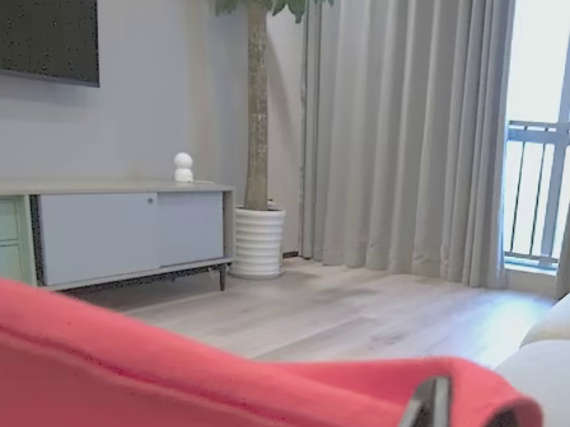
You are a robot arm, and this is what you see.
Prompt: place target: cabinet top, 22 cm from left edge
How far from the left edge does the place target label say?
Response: The label says 22 cm from the left edge.

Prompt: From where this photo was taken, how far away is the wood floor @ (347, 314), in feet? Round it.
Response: 9 feet

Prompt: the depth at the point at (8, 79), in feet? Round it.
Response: 9 feet

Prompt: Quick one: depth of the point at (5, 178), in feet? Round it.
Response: 9 feet

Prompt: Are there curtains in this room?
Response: Yes, long grey ones.

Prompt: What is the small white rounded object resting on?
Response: It's on top of the low cabinet, near its right end.

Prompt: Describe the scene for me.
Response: It's a bright room with a pale wood floor, a low cabinet against the wall and part of a dark screen above it. A tall plant in a white ribbed pot stands in the corner beside grey curtains, with a window and railing on the right. A red fabric-like surface fills the bottom foreground, and something pale and cushioned shows at the right edge.

